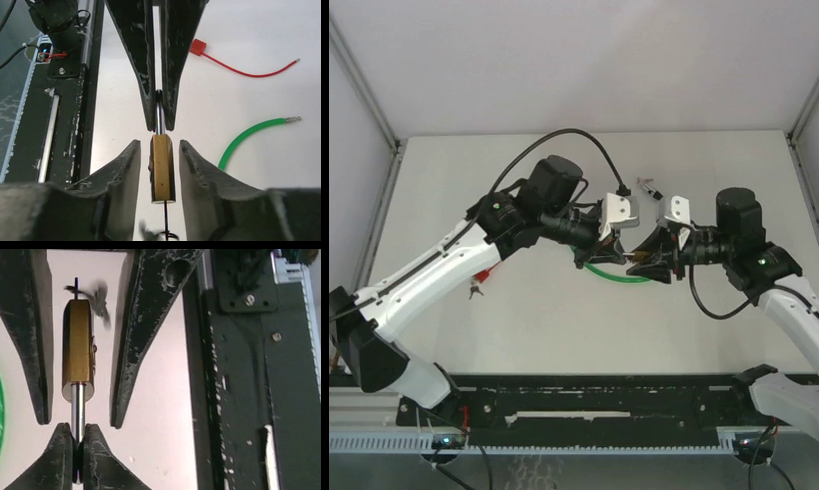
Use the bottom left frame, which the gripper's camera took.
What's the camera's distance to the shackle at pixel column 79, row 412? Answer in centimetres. Roughly 13.0 cm
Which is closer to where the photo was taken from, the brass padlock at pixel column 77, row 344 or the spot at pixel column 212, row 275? The brass padlock at pixel column 77, row 344
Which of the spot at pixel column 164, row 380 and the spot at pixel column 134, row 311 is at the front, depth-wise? The spot at pixel column 134, row 311
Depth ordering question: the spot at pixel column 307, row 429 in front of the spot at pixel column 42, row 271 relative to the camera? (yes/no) No
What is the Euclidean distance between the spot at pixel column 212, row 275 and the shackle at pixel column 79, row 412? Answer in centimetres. Roughly 37.5 cm
